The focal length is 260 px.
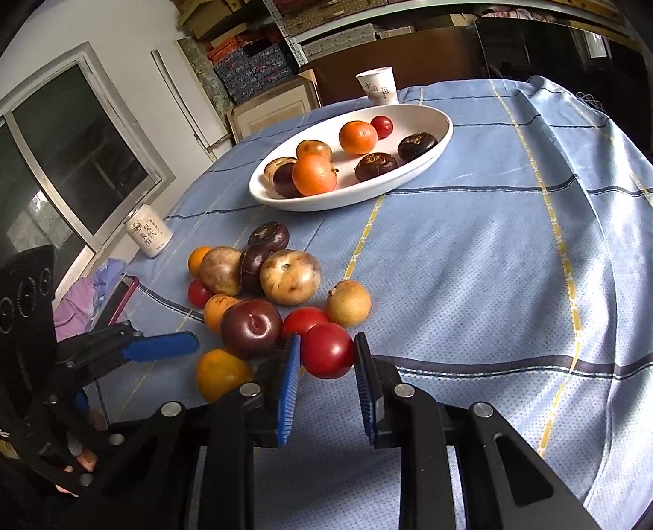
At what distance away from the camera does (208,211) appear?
1.360 feet

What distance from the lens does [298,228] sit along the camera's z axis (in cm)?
25.8

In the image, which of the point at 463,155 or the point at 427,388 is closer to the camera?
the point at 427,388

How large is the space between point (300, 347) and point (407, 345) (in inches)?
2.35

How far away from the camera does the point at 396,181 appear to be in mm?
204

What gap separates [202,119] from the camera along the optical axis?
132.7 centimetres

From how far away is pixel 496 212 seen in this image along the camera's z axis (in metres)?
0.172

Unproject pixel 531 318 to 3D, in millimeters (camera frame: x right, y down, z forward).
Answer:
(114, 29, 111)

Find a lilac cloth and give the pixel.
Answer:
(76, 301)

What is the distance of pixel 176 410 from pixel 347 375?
9.8 cm

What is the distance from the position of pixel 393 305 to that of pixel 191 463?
139 millimetres

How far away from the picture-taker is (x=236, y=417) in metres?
0.063

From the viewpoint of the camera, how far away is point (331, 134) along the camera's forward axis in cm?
37.3

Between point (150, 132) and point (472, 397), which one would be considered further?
point (150, 132)

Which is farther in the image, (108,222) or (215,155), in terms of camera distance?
(215,155)

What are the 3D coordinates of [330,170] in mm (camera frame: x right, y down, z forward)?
(4, -91, 241)

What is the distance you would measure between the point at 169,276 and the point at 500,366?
1.230ft

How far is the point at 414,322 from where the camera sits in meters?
0.145
